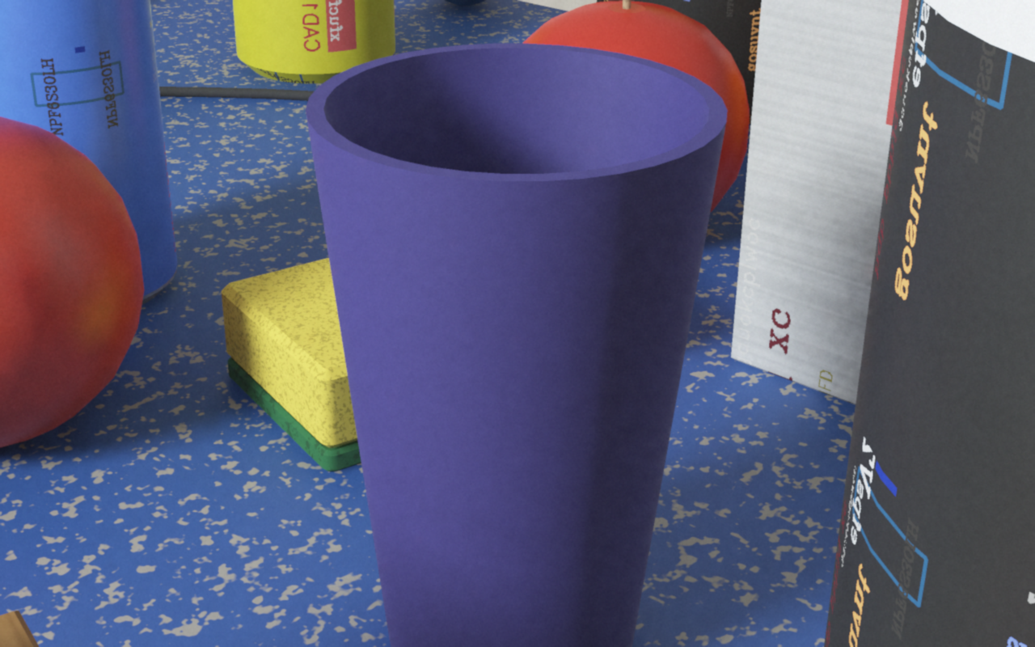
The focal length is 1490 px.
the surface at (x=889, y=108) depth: 35 cm.
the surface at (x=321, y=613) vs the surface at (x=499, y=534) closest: The surface at (x=499, y=534).
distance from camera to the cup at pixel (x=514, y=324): 23 cm.
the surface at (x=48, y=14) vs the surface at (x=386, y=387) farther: The surface at (x=48, y=14).
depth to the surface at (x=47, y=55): 38 cm.
